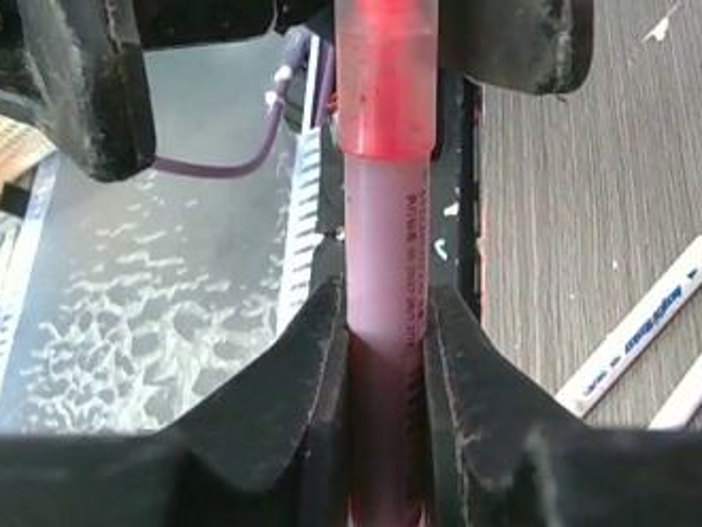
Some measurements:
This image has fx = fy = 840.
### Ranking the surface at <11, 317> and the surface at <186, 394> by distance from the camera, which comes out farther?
The surface at <11, 317>.

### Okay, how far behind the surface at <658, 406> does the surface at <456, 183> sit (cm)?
11.1 cm.

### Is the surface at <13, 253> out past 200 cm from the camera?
No.

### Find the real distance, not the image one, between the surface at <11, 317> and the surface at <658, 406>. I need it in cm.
58.5 cm.

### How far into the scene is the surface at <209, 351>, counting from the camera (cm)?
51.7 cm.

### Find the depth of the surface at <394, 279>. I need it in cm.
11.1 cm.

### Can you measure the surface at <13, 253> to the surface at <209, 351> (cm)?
34.9 cm.

